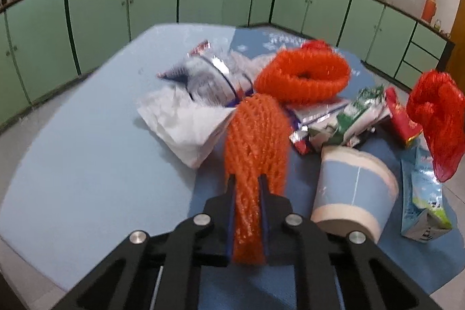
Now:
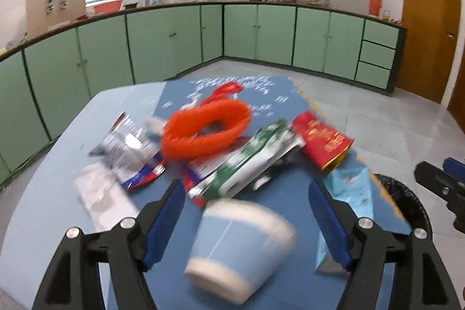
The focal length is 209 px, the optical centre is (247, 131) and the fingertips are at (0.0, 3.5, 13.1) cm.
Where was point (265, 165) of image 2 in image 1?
[370, 124]
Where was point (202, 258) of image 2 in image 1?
[344, 204]
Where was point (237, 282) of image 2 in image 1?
[376, 228]
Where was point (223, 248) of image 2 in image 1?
[360, 196]
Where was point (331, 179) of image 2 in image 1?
[415, 153]
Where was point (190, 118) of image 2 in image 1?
[299, 58]
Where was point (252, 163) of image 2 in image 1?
[365, 118]
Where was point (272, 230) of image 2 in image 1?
[390, 185]
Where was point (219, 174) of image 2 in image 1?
[340, 120]
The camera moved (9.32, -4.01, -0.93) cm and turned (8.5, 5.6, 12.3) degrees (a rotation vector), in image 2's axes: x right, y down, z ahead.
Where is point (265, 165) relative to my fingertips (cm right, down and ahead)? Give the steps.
Match in image 1: (370, 124)
Lens distortion: too large to triangulate
Estimated depth ~ 22.1 cm
Right of the camera ~ 1.9 cm
Down from the camera ~ 3.8 cm
Offset = (right, down, depth) - fingertips = (1.9, 3.8, 22.1) - (0.0, 3.5, 13.1) = (1.9, 0.3, 9.0) cm
Between the fingers? no
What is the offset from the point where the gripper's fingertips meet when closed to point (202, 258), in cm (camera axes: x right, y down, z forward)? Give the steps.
Match in image 1: (344, 204)
Lens distortion: too large to triangulate
Estimated depth ~ 12.3 cm
Right of the camera ~ -3.2 cm
Down from the camera ~ 8.9 cm
Offset = (right, down, depth) - fingertips = (-3.2, 8.9, 12.3) - (0.0, 3.5, 13.1) = (-3.2, 5.4, -0.8) cm
Between the fingers? no
